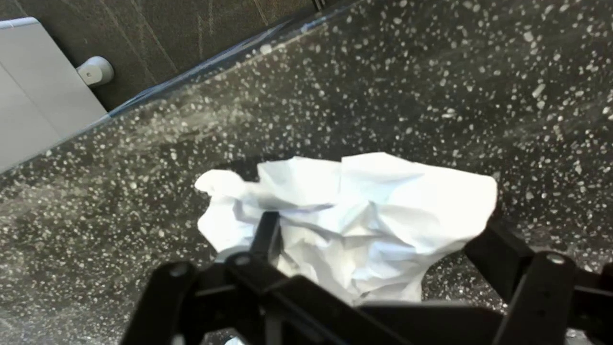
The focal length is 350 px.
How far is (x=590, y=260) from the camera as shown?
0.573 ft

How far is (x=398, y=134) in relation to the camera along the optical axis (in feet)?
0.50

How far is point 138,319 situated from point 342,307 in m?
0.05

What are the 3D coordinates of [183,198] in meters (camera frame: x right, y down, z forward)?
(-0.064, 0.012, 0.181)

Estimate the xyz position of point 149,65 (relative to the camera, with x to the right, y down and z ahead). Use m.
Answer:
(-0.468, -0.321, 1.035)

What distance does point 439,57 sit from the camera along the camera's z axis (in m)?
0.13

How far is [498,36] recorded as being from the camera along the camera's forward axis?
0.13 m

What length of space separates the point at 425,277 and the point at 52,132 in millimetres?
1000

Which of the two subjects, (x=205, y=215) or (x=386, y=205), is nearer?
(x=386, y=205)

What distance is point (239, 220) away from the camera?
0.17m

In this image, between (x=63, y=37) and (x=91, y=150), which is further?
(x=63, y=37)

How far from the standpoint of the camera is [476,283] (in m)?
0.19

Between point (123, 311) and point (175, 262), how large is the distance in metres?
0.17

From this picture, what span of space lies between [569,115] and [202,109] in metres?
0.15

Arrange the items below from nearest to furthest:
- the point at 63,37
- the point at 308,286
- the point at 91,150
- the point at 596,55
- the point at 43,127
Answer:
the point at 308,286
the point at 596,55
the point at 91,150
the point at 43,127
the point at 63,37

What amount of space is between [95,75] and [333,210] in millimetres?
1116

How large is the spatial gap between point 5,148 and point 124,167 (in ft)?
2.69

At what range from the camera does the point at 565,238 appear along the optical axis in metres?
0.17

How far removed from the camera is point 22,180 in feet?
0.61

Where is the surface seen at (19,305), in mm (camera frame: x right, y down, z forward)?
(-199, 90, 242)

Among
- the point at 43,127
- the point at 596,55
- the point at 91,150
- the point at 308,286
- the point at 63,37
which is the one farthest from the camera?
the point at 63,37

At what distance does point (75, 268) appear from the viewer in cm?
21.7
